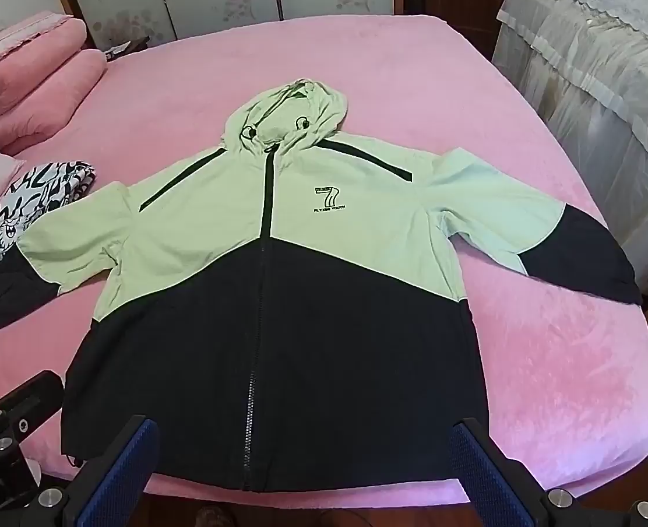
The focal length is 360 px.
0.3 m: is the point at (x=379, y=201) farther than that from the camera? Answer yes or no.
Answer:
yes
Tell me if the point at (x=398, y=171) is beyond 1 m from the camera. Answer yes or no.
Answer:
no
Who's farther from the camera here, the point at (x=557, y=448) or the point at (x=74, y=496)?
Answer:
The point at (x=557, y=448) sits farther back.
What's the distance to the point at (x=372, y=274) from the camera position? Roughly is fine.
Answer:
Approximately 0.48 m.
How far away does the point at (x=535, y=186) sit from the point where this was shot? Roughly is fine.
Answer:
0.59 m from the camera.
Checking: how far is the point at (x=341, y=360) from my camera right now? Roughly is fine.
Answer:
Somewhere near 0.41 m.
